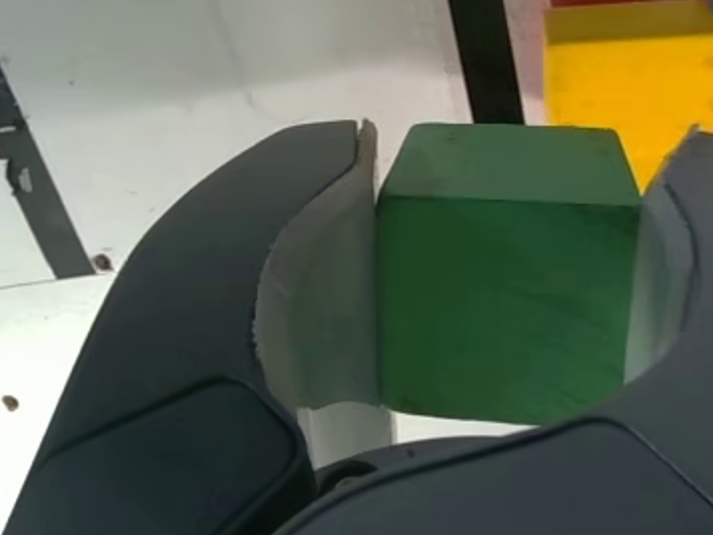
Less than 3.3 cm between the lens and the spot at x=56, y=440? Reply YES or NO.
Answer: NO
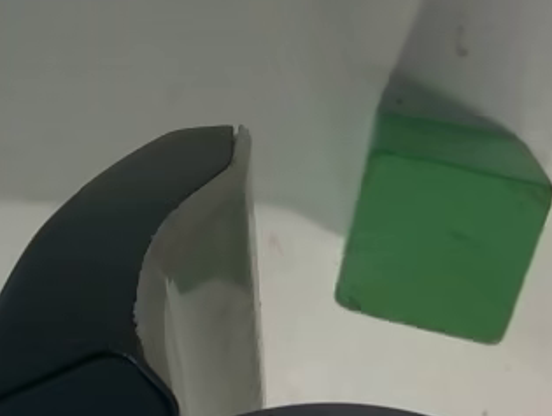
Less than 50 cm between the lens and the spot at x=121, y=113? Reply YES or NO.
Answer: YES
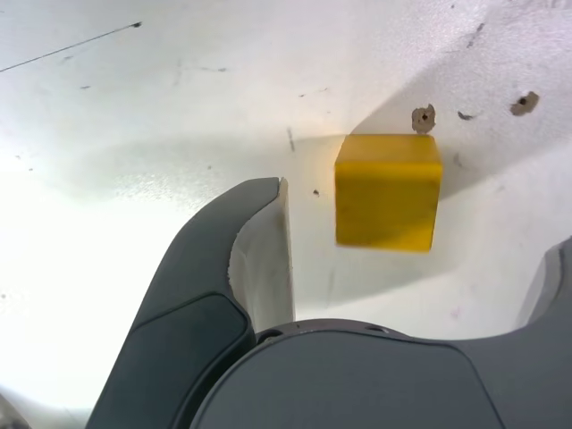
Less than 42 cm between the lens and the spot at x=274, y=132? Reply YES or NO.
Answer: YES
